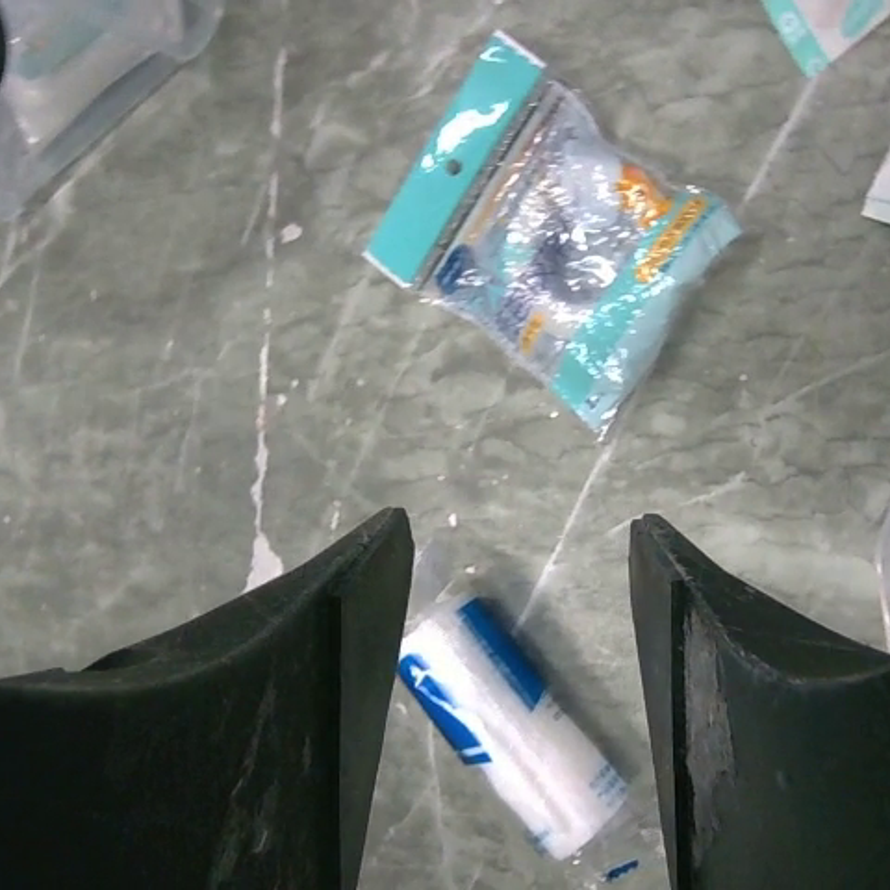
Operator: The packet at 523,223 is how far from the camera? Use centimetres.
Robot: approximately 21.3 centimetres
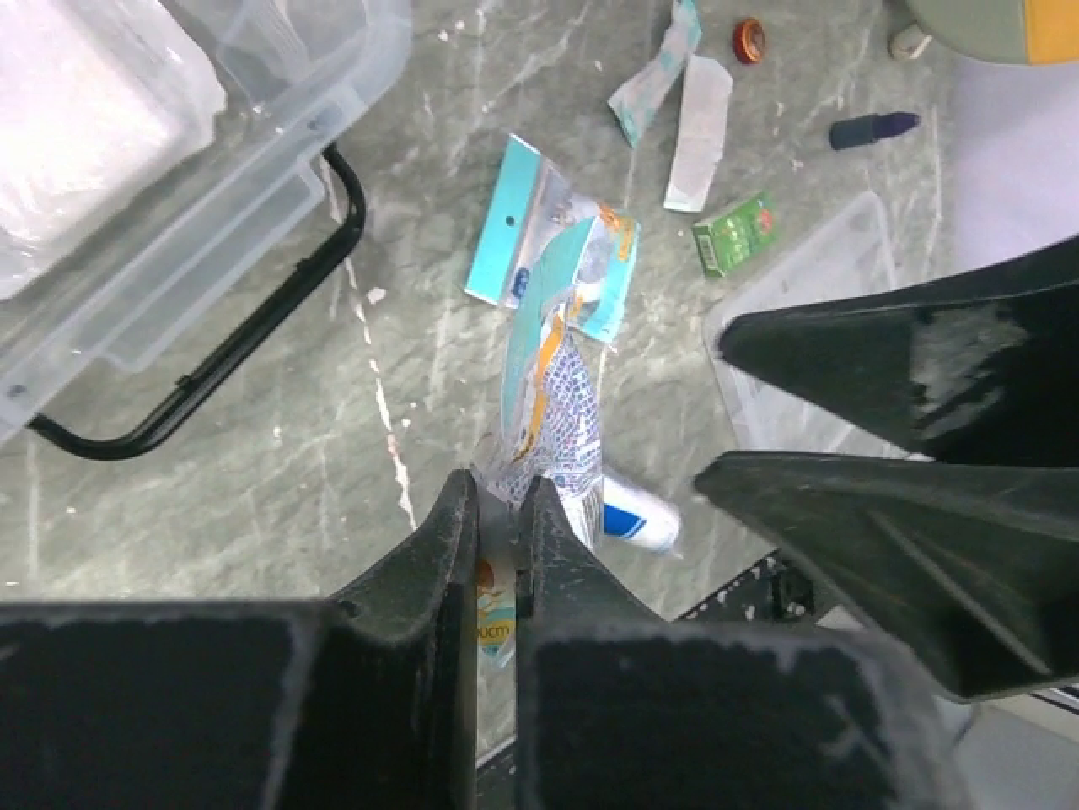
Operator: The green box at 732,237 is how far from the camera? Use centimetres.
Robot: approximately 40.2 centimetres
